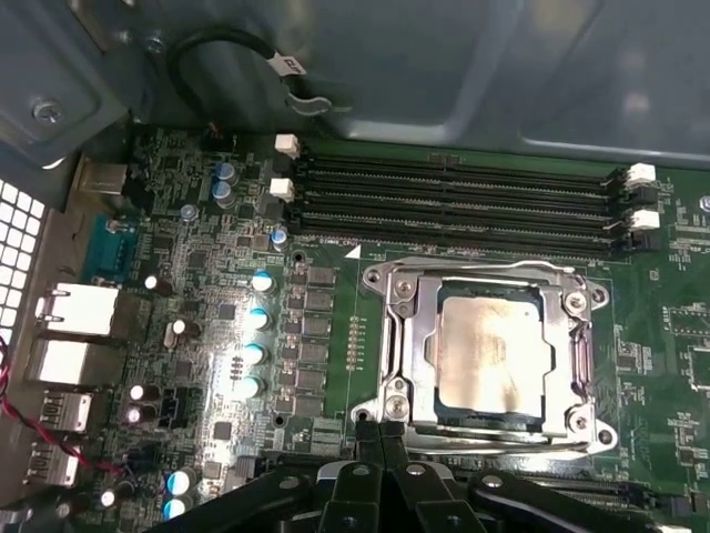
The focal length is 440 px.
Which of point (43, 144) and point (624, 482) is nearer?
point (43, 144)

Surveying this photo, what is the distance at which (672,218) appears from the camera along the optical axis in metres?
0.191

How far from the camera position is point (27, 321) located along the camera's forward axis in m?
0.145

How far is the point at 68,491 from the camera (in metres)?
0.155

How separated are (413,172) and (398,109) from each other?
2.7 centimetres

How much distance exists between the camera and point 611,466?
0.167 metres

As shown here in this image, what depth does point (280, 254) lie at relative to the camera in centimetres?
18.6

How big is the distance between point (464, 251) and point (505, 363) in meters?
0.048

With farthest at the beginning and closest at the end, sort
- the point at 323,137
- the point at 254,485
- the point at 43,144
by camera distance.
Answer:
the point at 323,137 > the point at 43,144 > the point at 254,485

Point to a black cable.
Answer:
(223, 34)

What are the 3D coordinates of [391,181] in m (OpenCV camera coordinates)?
(0.017, -0.039, 0.190)

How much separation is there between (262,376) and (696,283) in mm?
185

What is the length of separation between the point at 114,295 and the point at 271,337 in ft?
0.193

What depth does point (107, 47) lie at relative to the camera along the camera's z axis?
13.2 centimetres

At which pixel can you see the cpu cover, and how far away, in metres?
(401, 338), 0.173 metres

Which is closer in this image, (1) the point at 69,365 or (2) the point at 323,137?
(1) the point at 69,365

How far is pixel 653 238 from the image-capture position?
17.0 cm

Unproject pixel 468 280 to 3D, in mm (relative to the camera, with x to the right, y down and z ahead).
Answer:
(47, 4, 179)

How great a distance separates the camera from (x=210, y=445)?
6.60 inches
